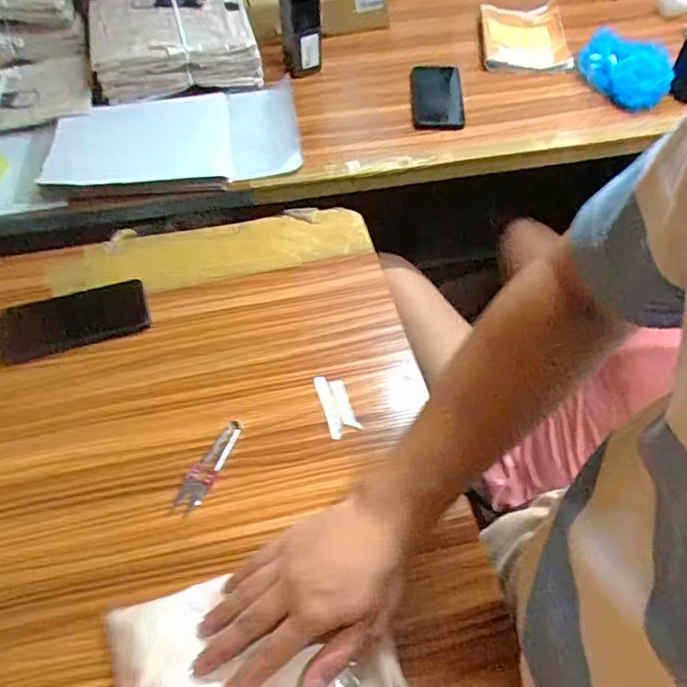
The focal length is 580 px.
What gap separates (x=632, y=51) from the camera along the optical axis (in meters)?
0.967

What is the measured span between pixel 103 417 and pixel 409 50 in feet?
2.729

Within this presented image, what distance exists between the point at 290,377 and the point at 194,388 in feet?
0.338

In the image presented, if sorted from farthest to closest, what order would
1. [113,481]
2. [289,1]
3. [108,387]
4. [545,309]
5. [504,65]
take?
[504,65] > [289,1] > [108,387] > [113,481] > [545,309]

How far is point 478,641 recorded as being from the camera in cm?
46.8

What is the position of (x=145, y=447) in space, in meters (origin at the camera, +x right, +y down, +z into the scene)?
(-0.197, 0.103, 0.567)

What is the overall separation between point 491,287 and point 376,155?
416mm

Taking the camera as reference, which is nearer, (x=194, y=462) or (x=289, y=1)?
(x=194, y=462)

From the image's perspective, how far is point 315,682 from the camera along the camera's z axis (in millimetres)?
406

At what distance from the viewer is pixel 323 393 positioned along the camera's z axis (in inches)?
23.96

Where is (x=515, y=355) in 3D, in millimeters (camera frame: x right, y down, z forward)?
(124, 9, 420)

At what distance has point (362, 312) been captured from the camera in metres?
0.676

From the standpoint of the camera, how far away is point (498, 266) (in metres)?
1.130

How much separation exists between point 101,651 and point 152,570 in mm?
70

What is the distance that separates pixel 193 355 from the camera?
63.4 centimetres

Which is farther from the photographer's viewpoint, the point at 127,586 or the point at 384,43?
the point at 384,43

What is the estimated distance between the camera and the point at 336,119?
0.922m

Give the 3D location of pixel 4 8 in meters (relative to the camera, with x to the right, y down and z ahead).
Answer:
(-0.522, -0.516, 0.885)

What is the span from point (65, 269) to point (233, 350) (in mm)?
250

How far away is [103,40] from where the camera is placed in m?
0.880

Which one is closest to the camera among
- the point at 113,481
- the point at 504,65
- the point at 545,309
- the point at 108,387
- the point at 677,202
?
the point at 677,202

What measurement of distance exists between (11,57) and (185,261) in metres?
0.559

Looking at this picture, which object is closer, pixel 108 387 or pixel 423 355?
pixel 108 387
